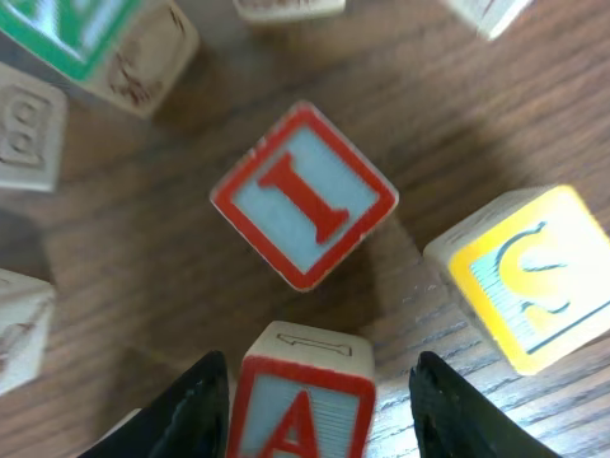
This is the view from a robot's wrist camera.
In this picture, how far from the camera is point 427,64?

Roughly 11.4 cm.

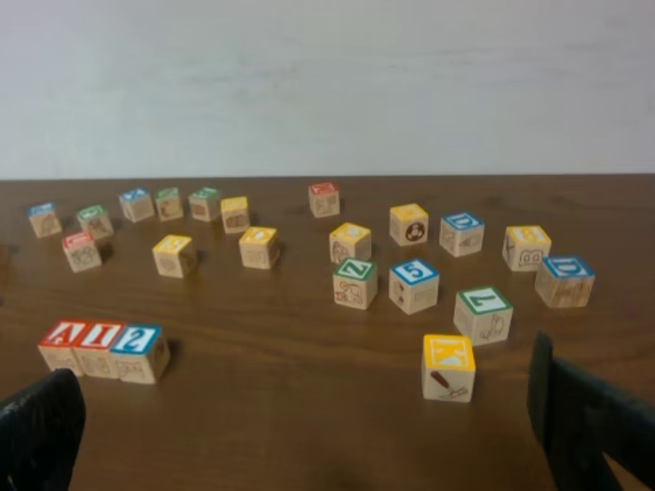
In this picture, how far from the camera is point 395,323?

Roughly 36.6 cm.

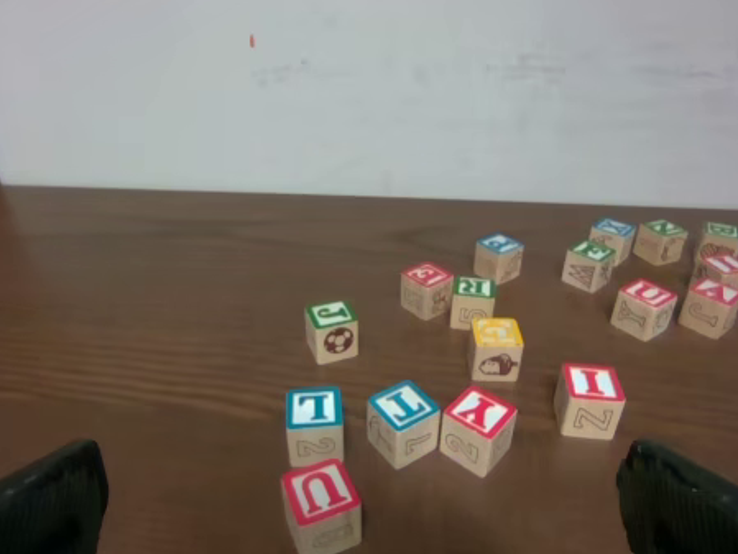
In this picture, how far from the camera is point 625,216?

Roughly 57.5 cm.

